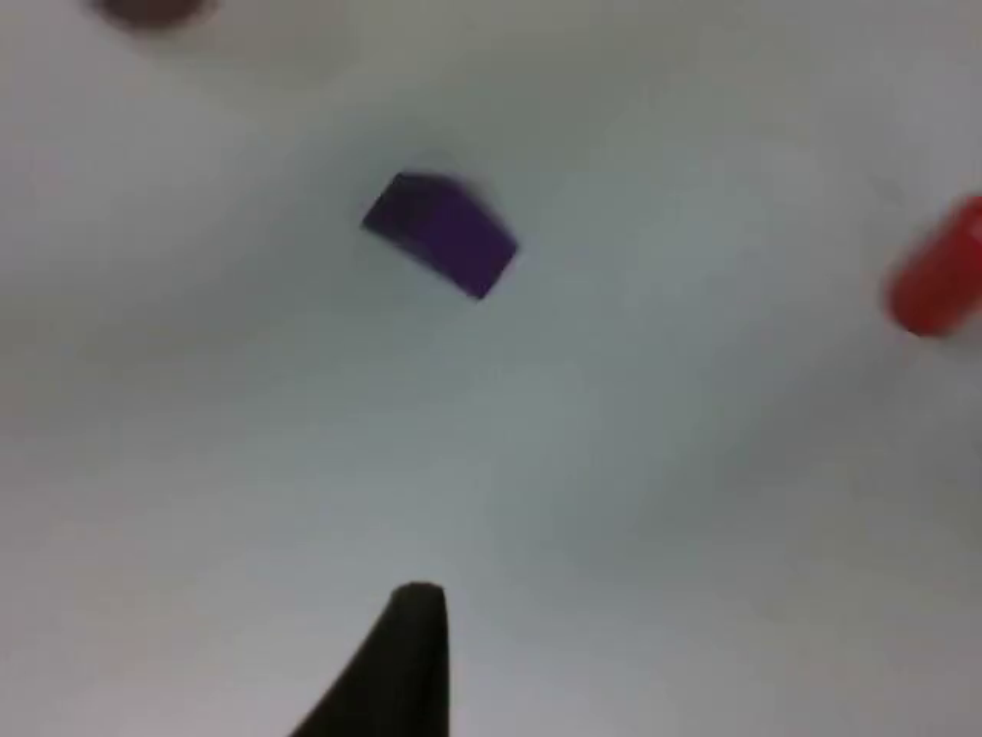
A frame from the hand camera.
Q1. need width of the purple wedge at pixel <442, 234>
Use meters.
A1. around 0.033 m

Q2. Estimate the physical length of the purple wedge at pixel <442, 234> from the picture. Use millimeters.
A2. around 58 mm

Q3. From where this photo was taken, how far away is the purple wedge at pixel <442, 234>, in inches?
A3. around 13.7 in

